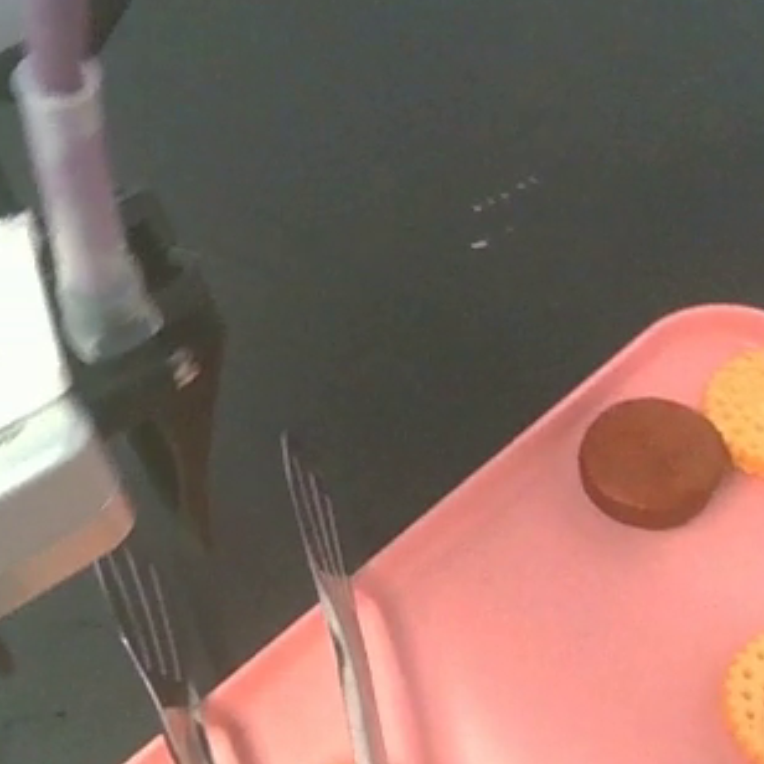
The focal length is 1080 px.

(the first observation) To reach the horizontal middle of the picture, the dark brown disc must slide left.
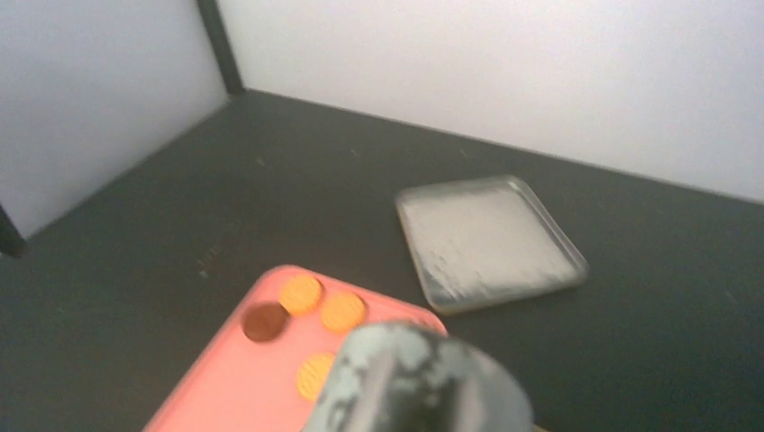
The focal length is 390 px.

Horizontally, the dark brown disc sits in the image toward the left.
